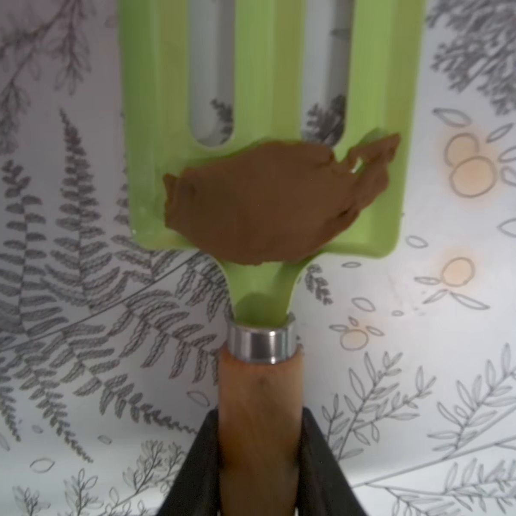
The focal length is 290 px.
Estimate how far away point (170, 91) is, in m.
0.075
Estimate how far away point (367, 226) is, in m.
0.080
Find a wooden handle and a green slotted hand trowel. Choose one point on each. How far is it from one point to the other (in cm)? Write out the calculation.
Wooden handle: at (260, 391), depth ~ 7.3 cm
Green slotted hand trowel: at (165, 149), depth ~ 7.7 cm
Gap in the image plane ~ 6.3 cm
Depth gap = 7.7 - 7.3 = 0.4 cm
Total distance = sqrt(gap in the image plane**2 + depth gap**2) = sqrt(6.3**2 + 0.4**2) = 6.3 cm
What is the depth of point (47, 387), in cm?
10.2
